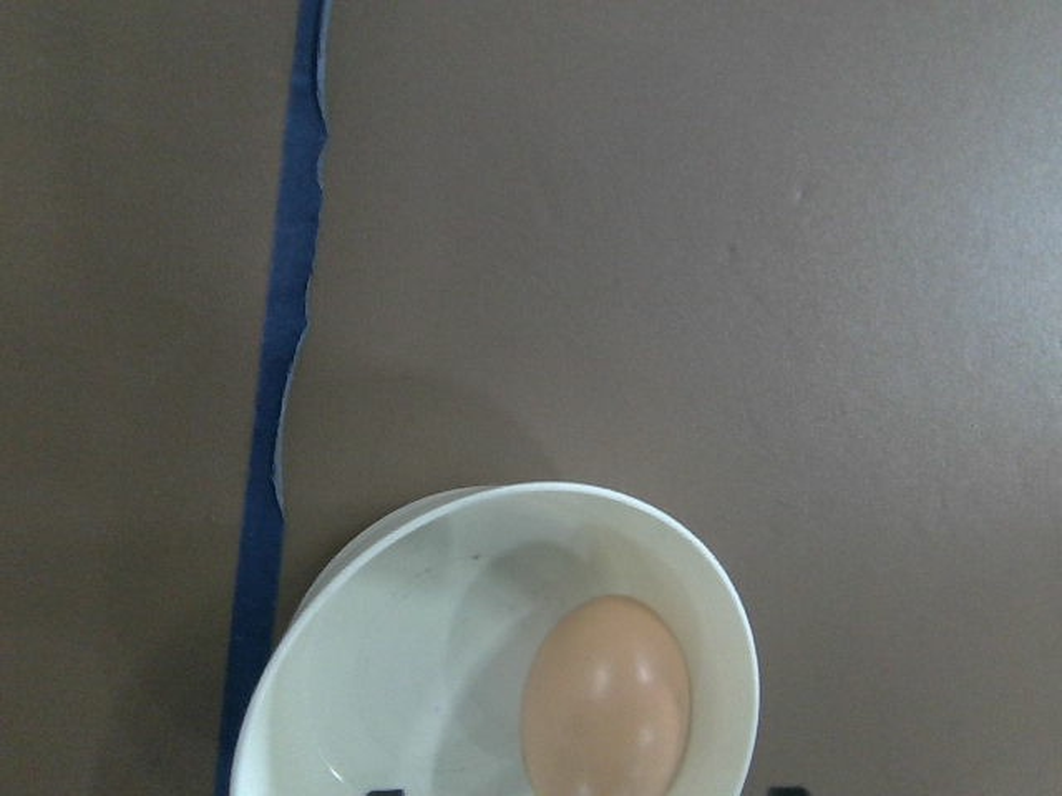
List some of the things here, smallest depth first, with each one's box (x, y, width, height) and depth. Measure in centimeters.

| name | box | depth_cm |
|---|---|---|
| blue tape strip | [216, 0, 114, 796] | 18.5 |
| white bowl | [231, 483, 527, 313] | 20.0 |

